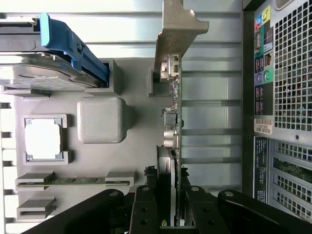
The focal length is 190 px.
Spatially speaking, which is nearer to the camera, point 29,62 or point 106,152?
point 29,62

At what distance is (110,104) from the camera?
115mm

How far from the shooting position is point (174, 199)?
12.5cm

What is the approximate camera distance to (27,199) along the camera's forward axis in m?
0.256

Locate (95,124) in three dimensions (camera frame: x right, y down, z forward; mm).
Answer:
(-36, 3, 115)

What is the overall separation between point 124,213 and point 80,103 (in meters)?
0.067

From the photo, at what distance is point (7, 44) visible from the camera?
0.343 ft

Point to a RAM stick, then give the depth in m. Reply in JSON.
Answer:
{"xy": [78, 180], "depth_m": 0.243}

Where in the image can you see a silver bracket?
(179,34)

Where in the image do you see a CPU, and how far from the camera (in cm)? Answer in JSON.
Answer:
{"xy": [44, 139], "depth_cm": 23.9}

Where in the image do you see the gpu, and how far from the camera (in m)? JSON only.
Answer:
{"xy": [178, 122], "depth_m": 0.141}

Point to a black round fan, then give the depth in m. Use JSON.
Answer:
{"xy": [165, 168], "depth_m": 0.133}

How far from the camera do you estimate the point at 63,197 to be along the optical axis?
256 millimetres

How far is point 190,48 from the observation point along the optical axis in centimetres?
25.8

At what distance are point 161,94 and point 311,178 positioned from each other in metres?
0.180

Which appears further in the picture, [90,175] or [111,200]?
[90,175]

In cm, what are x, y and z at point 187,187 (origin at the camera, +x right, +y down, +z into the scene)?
(1.9, 4.1, 11.6)

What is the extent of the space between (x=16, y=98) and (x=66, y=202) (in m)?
0.154

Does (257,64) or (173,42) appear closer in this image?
(173,42)

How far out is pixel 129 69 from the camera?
0.836ft

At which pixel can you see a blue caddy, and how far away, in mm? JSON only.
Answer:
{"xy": [72, 47], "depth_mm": 116}

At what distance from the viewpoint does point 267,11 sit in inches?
8.48

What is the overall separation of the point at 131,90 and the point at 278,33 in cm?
17.9
